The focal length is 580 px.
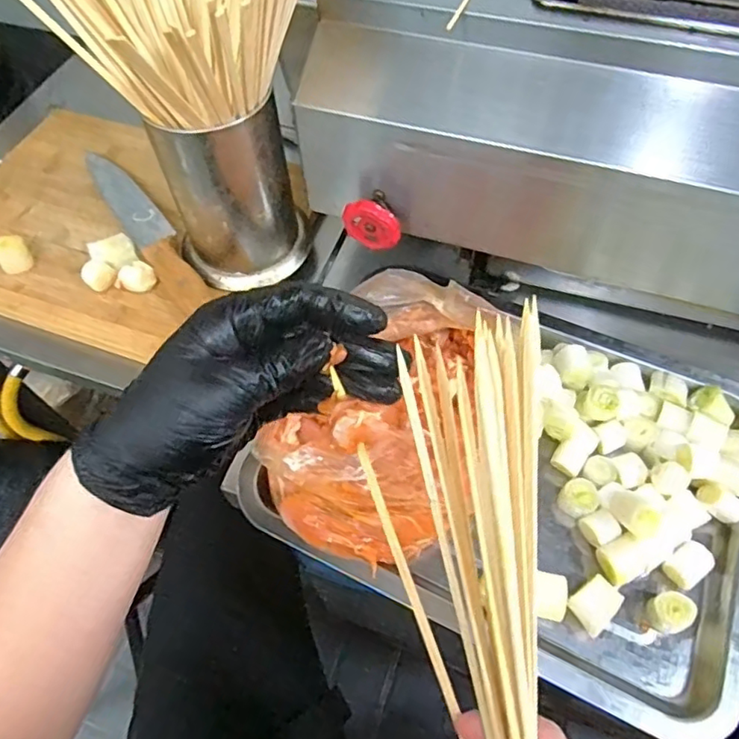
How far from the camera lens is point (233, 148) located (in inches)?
16.43

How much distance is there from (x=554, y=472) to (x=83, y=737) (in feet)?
1.804

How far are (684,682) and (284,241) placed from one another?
1.440 feet

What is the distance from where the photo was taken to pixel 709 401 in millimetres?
444

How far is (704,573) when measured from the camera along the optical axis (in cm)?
39.9

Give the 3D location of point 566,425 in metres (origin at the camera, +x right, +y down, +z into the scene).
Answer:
(0.149, 0.041, 0.443)

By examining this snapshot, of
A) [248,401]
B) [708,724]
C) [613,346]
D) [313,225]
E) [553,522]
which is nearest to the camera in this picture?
[248,401]

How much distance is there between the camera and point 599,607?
385mm

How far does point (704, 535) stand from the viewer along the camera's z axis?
1.382 ft

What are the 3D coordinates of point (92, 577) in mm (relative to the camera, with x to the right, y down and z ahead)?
(-146, 109, 312)

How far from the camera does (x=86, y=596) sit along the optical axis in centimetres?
31.3

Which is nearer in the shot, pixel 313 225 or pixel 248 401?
pixel 248 401

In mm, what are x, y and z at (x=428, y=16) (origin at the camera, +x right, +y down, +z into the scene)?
(39, -236, 377)

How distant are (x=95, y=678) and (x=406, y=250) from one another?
43.0 centimetres

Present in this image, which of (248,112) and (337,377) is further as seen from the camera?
(248,112)

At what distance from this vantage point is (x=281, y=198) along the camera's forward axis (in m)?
0.479

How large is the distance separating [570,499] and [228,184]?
0.348 m

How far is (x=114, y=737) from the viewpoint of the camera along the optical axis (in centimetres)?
61.6

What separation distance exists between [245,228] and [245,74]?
0.145 metres

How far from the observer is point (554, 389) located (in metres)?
0.445

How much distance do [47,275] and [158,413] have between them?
1.088 feet

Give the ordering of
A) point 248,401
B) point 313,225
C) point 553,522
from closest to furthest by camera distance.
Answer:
1. point 248,401
2. point 553,522
3. point 313,225

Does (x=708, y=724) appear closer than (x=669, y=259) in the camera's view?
Yes
